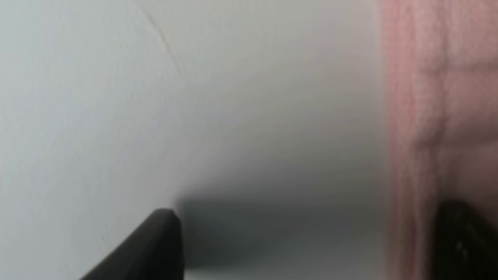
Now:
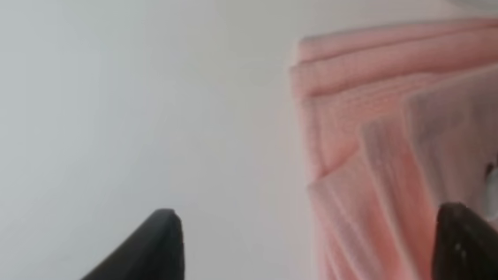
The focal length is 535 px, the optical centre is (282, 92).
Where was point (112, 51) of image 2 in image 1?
out of view
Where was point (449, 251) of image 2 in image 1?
on the gripper
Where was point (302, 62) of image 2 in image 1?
out of view
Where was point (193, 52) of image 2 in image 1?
out of view
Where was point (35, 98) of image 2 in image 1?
out of view
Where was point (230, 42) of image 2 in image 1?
out of view
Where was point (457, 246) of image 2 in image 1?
on the gripper
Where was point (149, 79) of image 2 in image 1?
out of view
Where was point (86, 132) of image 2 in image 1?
out of view
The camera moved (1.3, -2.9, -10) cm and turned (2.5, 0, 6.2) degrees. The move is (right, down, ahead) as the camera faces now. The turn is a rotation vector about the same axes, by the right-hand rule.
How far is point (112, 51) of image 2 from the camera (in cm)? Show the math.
In image 1: out of view, so can't triangulate
Estimated depth ≈ 19.1 cm
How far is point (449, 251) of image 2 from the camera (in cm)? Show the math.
In image 1: it moves with the camera, so can't triangulate
Estimated depth ≈ 10.1 cm
